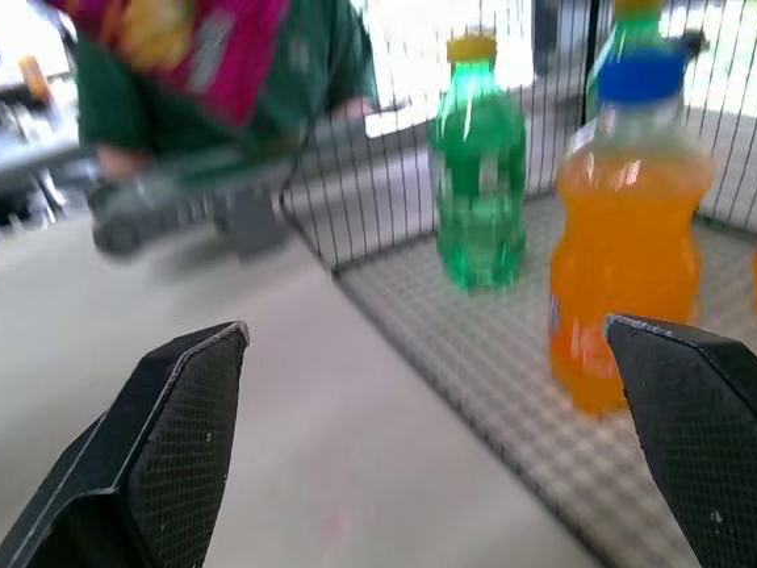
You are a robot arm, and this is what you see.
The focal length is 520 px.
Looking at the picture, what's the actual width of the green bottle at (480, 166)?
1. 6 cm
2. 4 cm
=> 1.
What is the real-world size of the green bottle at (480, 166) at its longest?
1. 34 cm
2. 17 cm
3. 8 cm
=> 2.
